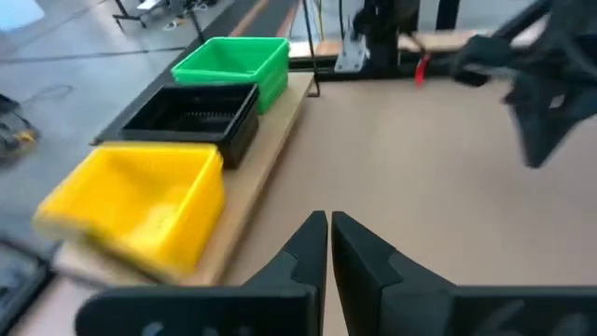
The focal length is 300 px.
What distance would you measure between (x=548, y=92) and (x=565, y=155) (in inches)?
6.49

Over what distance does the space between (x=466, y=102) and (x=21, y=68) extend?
4.258 metres

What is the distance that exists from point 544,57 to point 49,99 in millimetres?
3364

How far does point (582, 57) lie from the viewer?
10.04 inches

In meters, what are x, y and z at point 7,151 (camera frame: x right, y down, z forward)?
(-2.059, -0.135, 2.100)

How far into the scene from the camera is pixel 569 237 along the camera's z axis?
0.306m

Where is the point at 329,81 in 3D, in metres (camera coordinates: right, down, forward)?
(0.058, -0.180, 0.610)

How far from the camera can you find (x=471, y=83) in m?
0.295

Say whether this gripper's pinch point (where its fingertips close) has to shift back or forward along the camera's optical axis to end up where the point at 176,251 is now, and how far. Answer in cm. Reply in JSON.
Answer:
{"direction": "forward", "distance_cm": 17.6}

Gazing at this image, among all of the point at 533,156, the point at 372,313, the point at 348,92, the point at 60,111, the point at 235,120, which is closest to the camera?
the point at 372,313

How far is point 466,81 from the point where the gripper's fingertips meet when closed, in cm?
26.3

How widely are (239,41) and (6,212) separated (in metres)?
1.934

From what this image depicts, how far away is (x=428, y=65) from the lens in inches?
21.56

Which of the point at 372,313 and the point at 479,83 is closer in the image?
the point at 372,313

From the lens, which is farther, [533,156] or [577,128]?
[577,128]

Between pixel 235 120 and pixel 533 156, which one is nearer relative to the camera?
pixel 533 156

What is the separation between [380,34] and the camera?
501 mm

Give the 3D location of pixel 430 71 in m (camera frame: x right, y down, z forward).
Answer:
(0.237, -0.182, 0.551)

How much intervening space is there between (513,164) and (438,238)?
5.99 inches

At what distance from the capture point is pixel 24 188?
1790mm

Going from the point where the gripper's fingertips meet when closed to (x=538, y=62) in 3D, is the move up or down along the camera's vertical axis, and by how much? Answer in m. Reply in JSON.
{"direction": "up", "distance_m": 0.118}

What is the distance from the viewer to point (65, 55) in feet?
10.357

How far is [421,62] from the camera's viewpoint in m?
0.553

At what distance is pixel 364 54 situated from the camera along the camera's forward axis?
57.3cm

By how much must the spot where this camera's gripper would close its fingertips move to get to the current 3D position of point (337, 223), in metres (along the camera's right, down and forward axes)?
(0.001, -0.003, -0.016)

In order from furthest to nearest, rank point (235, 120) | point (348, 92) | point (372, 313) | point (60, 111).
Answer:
point (60, 111) → point (348, 92) → point (235, 120) → point (372, 313)

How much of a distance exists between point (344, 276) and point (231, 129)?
1.100 ft
